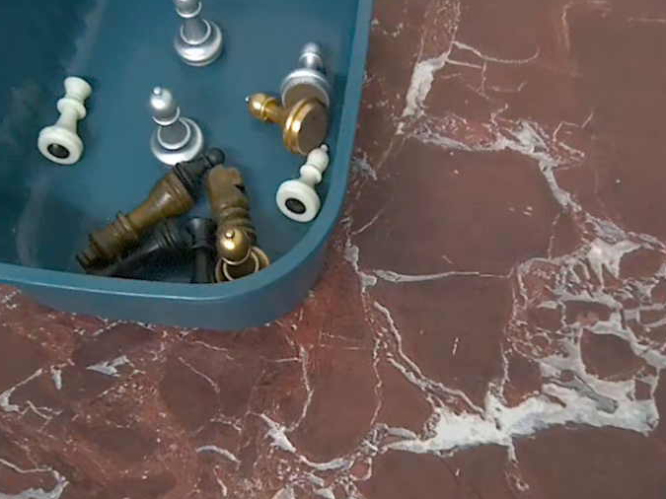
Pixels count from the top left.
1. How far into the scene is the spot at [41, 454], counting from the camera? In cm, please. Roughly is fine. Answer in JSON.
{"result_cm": 27}
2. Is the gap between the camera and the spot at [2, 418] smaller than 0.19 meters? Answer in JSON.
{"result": false}
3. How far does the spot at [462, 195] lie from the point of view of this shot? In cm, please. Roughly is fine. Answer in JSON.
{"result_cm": 32}
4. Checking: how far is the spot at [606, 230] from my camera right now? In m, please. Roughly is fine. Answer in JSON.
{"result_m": 0.31}
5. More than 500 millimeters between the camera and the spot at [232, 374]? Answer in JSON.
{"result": false}
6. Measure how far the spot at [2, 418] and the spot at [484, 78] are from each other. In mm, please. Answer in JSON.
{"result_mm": 270}
